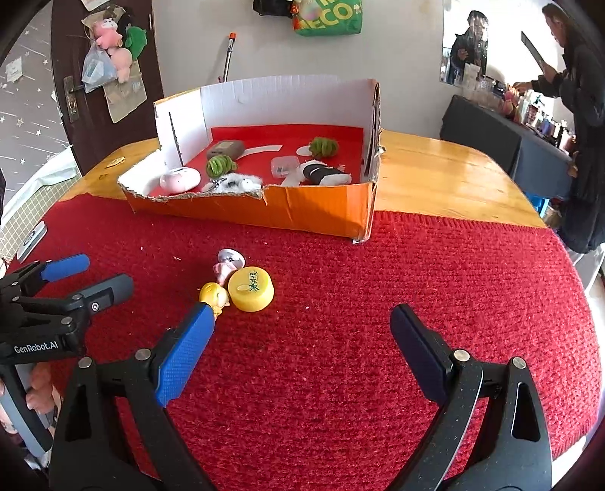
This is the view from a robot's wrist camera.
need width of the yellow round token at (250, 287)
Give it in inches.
1.1 inches, roughly.
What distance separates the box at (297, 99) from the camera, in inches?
Roughly 11.6 inches from the viewpoint.
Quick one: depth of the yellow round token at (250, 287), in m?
Roughly 0.146 meters.
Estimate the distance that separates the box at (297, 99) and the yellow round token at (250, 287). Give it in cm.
About 27.9 centimeters apart.
